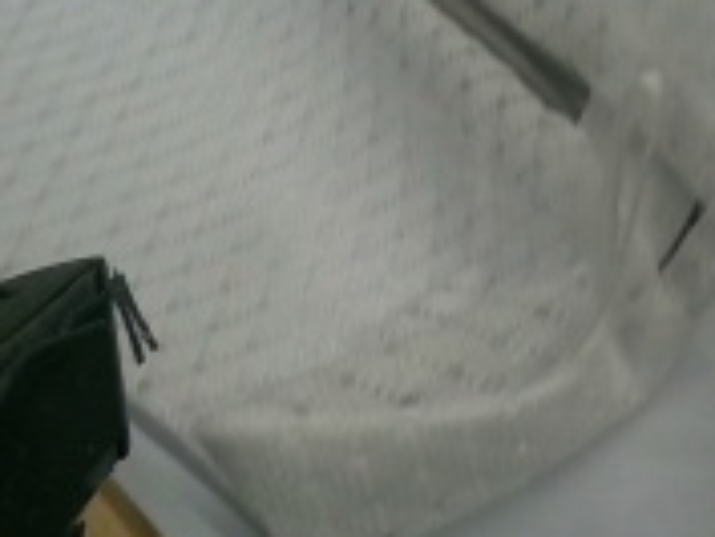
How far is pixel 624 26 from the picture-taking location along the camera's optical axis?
0.427 feet

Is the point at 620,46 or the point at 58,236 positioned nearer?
the point at 620,46

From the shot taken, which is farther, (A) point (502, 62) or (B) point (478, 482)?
(A) point (502, 62)

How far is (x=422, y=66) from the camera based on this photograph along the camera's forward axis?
0.152 meters

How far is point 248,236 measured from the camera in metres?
0.153

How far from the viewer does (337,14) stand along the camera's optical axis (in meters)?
0.162

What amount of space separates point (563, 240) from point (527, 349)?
0.068ft

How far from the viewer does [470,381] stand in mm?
122

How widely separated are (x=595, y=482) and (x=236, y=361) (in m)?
0.059

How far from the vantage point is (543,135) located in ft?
0.457

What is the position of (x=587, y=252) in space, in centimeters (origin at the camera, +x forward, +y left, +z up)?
(13.4, -3.6, 0.3)

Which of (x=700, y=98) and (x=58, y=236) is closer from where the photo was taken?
(x=700, y=98)

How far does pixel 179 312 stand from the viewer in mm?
148

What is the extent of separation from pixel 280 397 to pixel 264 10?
7.8cm

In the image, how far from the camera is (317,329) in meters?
0.144

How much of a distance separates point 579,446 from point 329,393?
3.8cm

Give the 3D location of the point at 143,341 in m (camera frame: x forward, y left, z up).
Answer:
(0.143, 0.033, -0.011)

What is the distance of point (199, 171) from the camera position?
0.159 metres

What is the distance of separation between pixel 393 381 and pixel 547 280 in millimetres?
30

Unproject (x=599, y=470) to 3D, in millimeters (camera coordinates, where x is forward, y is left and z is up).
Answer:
(128, -36, -30)

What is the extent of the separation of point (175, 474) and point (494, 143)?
72mm
